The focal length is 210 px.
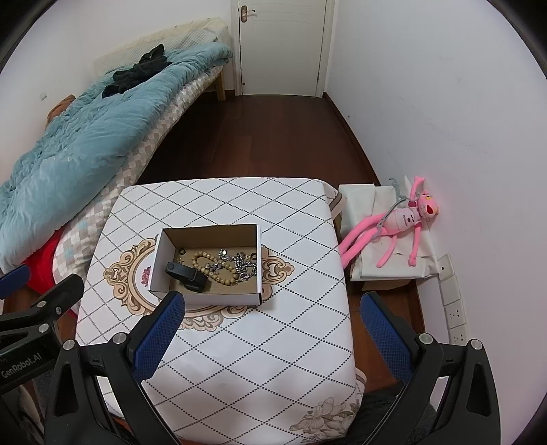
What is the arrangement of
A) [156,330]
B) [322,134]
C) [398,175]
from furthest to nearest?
[322,134] > [398,175] > [156,330]

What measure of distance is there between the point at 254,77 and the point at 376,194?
177.4 centimetres

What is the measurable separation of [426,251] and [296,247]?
0.573 meters

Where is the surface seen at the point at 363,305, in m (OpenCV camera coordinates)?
(0.050, 0.040, 0.102)

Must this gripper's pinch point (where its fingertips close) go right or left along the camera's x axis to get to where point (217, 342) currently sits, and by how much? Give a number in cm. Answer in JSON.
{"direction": "left", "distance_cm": 8.9}

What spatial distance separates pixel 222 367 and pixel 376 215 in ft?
2.417

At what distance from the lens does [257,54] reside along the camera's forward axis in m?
1.475

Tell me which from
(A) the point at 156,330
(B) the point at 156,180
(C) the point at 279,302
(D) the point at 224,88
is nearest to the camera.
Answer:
(A) the point at 156,330

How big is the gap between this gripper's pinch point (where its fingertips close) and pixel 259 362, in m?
0.232

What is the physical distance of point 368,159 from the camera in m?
1.154

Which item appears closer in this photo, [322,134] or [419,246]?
[419,246]

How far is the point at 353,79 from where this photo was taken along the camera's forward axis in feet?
3.781

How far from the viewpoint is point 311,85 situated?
1.770m

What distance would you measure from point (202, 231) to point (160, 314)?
0.922 feet

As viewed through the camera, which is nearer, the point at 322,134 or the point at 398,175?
the point at 398,175

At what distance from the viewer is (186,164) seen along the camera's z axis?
1.224 m

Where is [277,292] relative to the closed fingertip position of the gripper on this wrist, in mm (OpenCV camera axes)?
(9, 66, 225)

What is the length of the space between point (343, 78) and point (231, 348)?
189.1cm

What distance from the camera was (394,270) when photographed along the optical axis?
0.633 metres

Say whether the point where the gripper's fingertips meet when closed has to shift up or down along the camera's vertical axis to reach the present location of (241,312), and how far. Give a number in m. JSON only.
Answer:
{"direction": "down", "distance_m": 0.097}

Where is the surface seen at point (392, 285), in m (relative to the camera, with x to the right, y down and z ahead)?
(0.467, 0.206, 0.704)

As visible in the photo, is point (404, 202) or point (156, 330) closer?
point (156, 330)

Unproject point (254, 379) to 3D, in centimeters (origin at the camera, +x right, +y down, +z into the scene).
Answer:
(-2.7, 22.9, 27.1)

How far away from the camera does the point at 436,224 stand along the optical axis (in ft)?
1.978

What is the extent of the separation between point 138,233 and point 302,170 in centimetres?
100.2

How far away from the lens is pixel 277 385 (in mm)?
267

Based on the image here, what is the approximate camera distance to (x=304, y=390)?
0.261 metres
